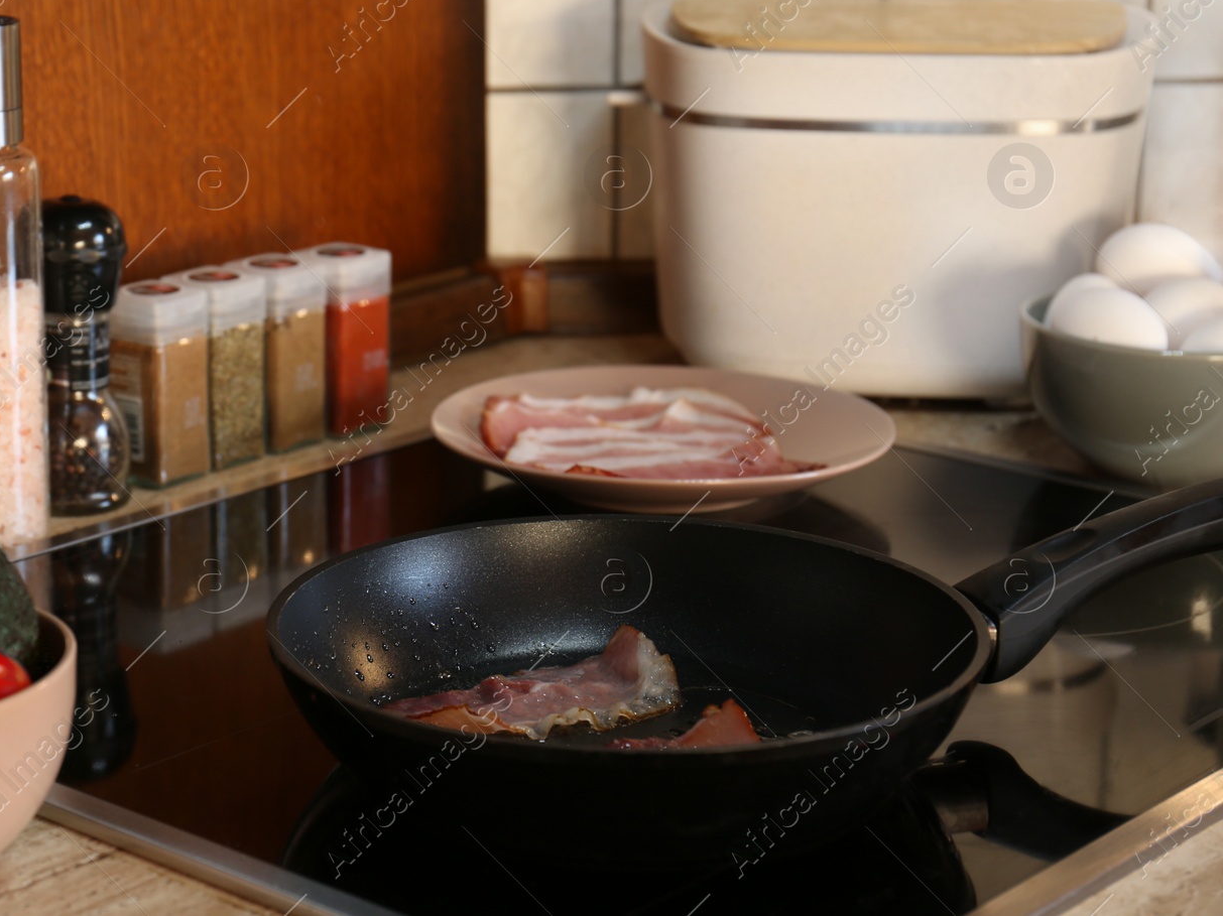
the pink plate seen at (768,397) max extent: 0.22 m
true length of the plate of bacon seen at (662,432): 0.22 m
